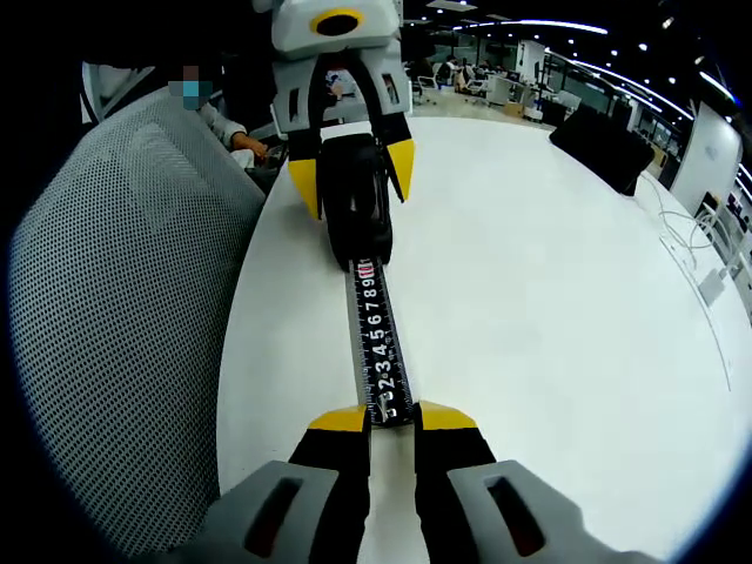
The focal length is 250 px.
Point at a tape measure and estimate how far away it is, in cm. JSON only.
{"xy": [382, 364], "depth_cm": 13.3}
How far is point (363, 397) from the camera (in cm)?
13.0
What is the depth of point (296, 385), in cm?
13.5
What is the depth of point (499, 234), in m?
0.208
